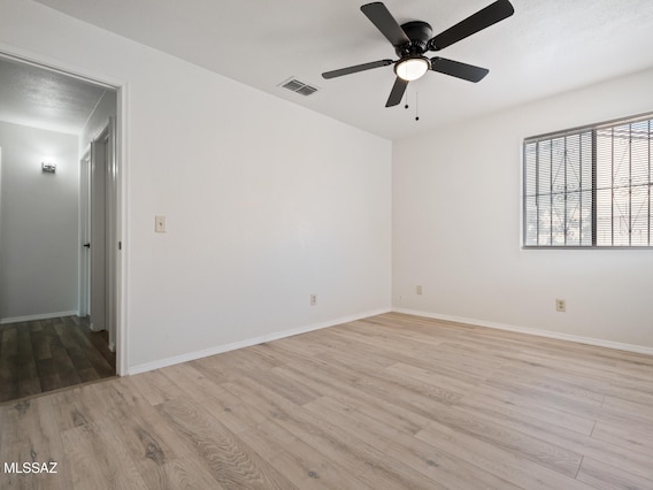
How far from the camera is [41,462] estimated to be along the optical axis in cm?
143

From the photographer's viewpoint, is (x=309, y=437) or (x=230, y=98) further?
(x=230, y=98)

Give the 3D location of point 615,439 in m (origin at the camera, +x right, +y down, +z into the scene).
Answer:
(1.42, 0.95, 1.61)

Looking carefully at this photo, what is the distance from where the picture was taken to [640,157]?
119 inches

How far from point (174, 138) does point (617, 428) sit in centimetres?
343

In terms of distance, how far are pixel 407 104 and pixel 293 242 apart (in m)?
1.92

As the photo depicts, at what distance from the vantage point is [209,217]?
9.46ft

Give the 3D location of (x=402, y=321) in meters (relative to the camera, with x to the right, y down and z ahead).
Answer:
(0.96, 0.96, 4.15)

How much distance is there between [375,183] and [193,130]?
2.58 meters

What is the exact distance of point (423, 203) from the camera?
4.48m

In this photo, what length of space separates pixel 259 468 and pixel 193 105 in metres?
2.68

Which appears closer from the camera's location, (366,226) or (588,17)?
(588,17)

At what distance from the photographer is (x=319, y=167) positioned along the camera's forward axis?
12.6ft

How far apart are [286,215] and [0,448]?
2574 millimetres

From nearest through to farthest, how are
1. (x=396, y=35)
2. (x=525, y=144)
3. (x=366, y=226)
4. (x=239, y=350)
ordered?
(x=396, y=35)
(x=239, y=350)
(x=525, y=144)
(x=366, y=226)

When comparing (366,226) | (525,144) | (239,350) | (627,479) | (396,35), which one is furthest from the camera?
(366,226)

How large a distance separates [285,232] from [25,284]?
3573mm

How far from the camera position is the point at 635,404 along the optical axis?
1.98 m

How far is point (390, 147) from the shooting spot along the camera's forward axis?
4.84 meters

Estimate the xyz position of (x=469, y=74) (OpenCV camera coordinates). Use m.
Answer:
(1.01, -1.21, 2.32)

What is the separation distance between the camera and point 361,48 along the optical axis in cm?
256

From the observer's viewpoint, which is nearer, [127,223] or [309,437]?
[309,437]

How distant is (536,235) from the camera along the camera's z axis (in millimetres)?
3629
